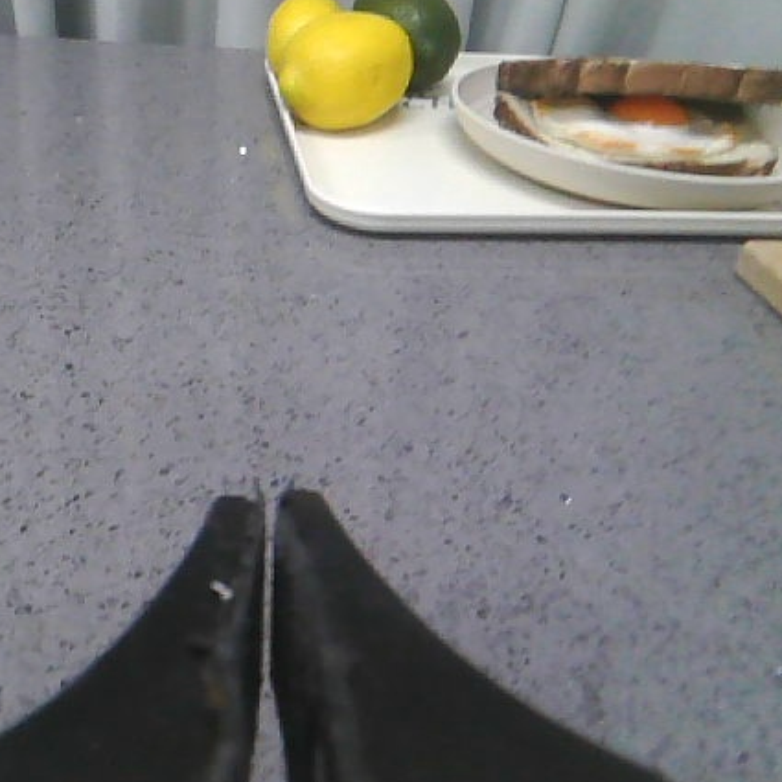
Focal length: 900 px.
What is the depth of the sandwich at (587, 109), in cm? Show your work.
Actual size ≈ 13.9 cm
Endpoints: (495, 102), (753, 123)
Size in the image = √((753 - 495)² + (123 - 102)²) = 259 px
Distance from the camera = focal length × actual size / size in the image = 900 × 13.9 / 259 = 48.3 cm
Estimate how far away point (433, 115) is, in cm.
55.3
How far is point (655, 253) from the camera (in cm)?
41.5
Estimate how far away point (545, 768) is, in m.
0.062
